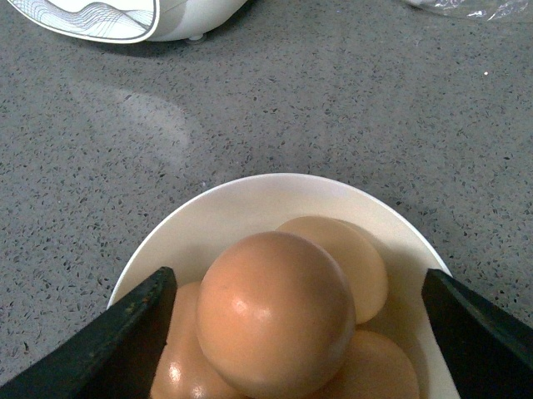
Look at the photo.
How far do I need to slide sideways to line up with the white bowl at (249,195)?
left: 1.5 centimetres

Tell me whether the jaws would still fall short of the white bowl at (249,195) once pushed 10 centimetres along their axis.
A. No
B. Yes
A

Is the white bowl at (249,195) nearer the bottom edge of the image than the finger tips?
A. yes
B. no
B

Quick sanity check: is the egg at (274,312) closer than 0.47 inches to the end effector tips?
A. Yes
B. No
B

